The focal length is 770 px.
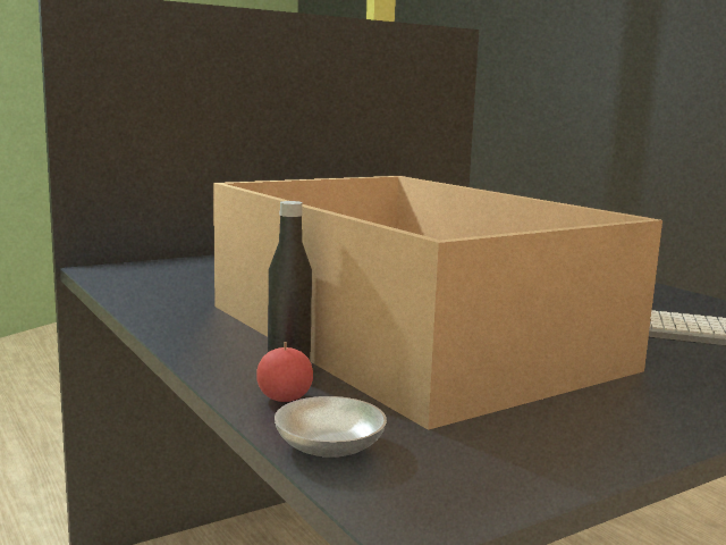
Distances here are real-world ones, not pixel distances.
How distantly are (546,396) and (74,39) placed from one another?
45.91 inches

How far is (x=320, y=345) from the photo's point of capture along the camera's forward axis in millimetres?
1081

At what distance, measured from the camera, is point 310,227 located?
1.072m

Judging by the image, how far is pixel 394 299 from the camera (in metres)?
0.926

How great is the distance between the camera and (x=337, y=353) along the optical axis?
1046mm

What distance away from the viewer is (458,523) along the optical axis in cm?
70.0

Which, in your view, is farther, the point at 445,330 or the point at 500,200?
the point at 500,200

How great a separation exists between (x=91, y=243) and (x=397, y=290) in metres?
0.964

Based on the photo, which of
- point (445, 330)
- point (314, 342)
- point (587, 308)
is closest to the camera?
point (445, 330)

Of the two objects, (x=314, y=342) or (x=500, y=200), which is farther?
(x=500, y=200)

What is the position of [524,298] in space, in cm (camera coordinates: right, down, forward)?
(19.7, 3.1, 94.4)

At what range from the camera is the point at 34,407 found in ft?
8.589

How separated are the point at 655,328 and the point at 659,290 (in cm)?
36.1

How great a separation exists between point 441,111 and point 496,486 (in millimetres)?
1463

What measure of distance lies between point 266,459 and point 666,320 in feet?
2.658

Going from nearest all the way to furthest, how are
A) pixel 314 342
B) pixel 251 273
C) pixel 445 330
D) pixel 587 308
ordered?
1. pixel 445 330
2. pixel 587 308
3. pixel 314 342
4. pixel 251 273

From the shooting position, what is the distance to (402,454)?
2.728 feet

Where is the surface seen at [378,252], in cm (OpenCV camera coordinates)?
(1.9, -2.4, 94.3)

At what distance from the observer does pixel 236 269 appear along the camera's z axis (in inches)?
50.60

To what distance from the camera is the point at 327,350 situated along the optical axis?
3.501ft

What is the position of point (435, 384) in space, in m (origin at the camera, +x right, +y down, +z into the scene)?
(0.082, 0.128, 0.888)

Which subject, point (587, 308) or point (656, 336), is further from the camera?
point (656, 336)

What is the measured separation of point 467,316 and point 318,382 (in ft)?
0.808
